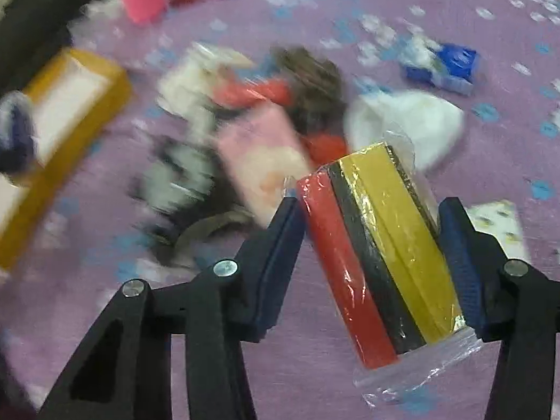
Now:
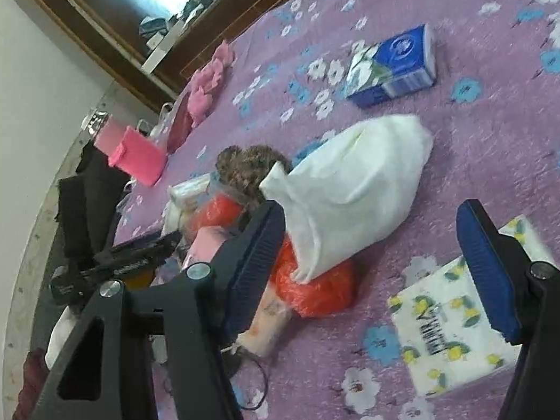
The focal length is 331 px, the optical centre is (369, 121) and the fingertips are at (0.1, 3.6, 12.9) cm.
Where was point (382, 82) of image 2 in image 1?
[436, 73]
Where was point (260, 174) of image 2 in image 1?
[325, 85]
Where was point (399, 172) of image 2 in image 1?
[441, 142]
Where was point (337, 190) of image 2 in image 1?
[402, 130]
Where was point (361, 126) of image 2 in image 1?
[426, 97]
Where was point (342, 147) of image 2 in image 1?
[410, 103]
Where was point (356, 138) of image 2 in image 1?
[421, 103]
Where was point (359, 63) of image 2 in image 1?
[421, 47]
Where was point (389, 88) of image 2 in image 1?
[439, 80]
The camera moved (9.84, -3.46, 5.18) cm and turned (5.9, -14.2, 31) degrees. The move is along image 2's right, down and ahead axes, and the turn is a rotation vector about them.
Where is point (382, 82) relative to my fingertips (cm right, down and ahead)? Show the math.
Match in image 1: (436, 73)
Lens distortion: small
Without the rotation = (436, 73) rotated by (-5.9, 14.2, -31) degrees = (493, 52)
Parallax in x = 493 - 382 = 111 px
Pixels from centre = 493 - 369 = 124 px
Depth = (focal length * move right - pixels from centre * move ahead) / parallax = (331 * 9.84 - 124 * 5.18) / 111 = (3257.04 - 642.32) / 111 = 2614.72 / 111 = 23.6 cm
Right of the camera = (x - centre x) * depth / focal length = (382 - 369) * 23.6 / 331 = 0.9 cm
Down from the camera = (y - centre y) * depth / focal length = (82 - 121) * 23.6 / 331 = -2.8 cm
Offset = (right, down, depth) - fingertips = (0.9, -2.8, 23.6) - (0.1, 3.6, 12.9) = (0.8, -6.4, 10.7) cm
Would closing now pinch that exact spot? no
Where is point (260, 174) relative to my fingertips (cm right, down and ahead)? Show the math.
Match in image 1: (325, 85)
Lens distortion: small
Without the rotation = (325, 85) rotated by (-5.9, 14.2, -31) degrees = (400, 124)
Parallax in x = 400 - 260 = 140 px
Pixels from centre = 400 - 369 = 31 px
Depth = (focal length * move right - pixels from centre * move ahead) / parallax = (331 * 9.84 - 31 * 5.18) / 140 = (3257.04 - 160.58) / 140 = 3096.46 / 140 = 22.1 cm
Right of the camera: about -7.7 cm
Down from the camera: about 3.7 cm
Offset = (right, down, depth) - fingertips = (-7.7, 3.7, 22.1) - (0.1, 3.6, 12.9) = (-7.8, 0.1, 9.2) cm
Would closing now pinch that exact spot? no
